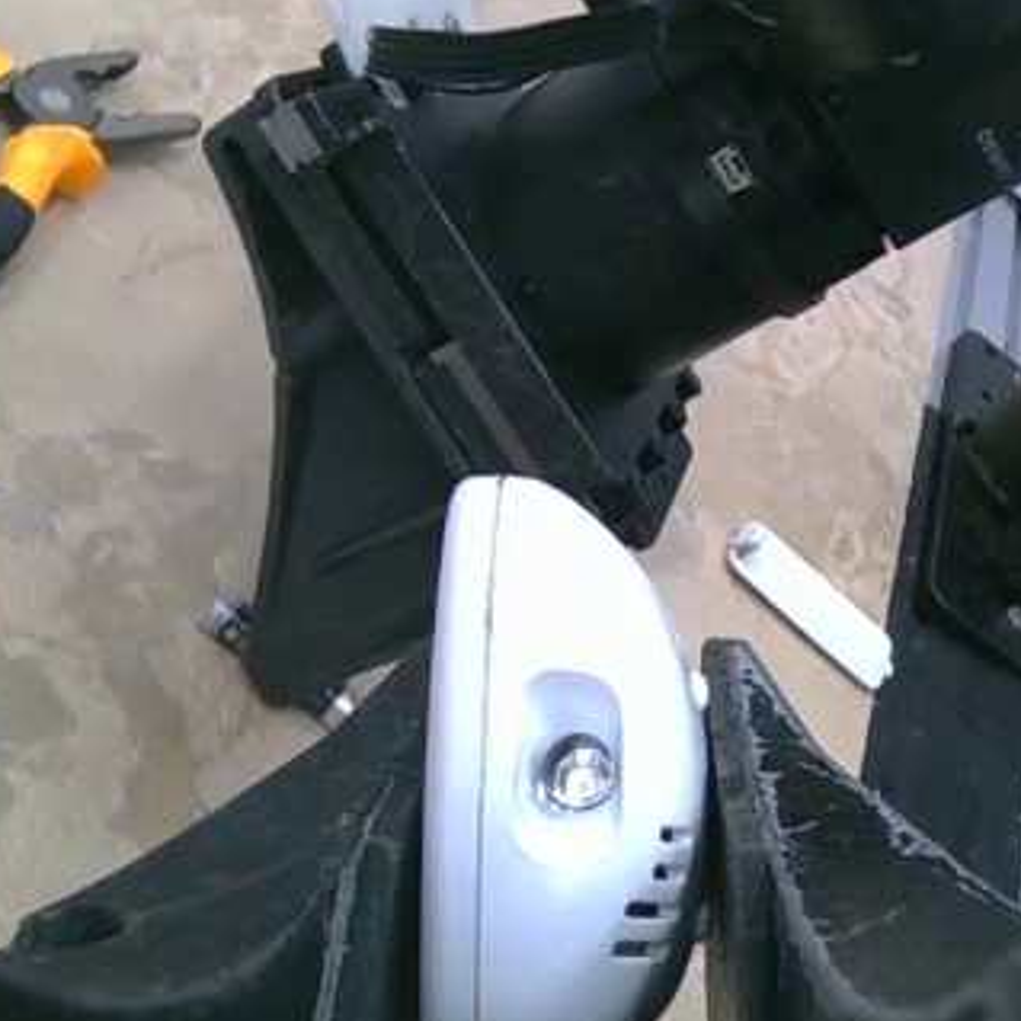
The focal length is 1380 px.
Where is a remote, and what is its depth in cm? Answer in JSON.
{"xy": [561, 939], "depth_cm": 8.9}
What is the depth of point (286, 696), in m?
0.281
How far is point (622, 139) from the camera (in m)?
0.218
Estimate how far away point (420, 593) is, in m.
0.255
